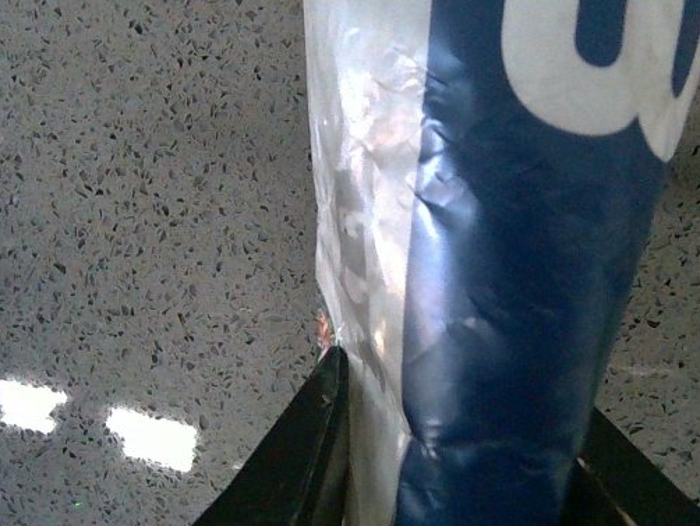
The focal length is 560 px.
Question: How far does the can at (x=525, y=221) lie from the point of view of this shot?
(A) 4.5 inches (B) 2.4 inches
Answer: (B)

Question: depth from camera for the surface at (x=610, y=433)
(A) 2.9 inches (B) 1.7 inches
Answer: (A)

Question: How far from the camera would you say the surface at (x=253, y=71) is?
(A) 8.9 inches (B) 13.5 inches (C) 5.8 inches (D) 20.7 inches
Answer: (C)

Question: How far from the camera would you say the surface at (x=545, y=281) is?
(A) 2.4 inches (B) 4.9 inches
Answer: (A)

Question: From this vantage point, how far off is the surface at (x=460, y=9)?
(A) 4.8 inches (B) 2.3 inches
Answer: (B)

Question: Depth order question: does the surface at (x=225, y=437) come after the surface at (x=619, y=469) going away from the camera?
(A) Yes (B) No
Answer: (A)

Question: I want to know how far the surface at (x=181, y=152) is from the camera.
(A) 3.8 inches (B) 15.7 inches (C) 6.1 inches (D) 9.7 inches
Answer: (C)

